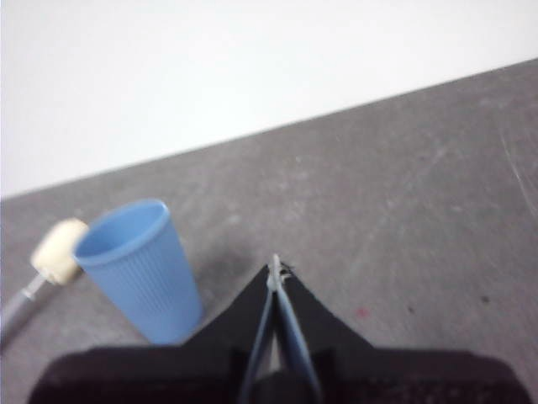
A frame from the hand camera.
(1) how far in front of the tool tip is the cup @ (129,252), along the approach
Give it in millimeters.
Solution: 130 mm
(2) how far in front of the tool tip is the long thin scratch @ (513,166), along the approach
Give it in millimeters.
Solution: 278 mm
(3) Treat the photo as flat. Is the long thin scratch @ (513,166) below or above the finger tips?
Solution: Above
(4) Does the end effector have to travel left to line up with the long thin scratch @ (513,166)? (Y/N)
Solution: N
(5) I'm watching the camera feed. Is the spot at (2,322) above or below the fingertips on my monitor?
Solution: Below
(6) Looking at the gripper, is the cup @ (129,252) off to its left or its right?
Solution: Left
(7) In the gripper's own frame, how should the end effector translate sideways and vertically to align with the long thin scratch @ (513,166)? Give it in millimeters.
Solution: 255 mm right and 41 mm down
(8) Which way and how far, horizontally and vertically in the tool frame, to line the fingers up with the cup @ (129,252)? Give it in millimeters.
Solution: 106 mm left and 63 mm down
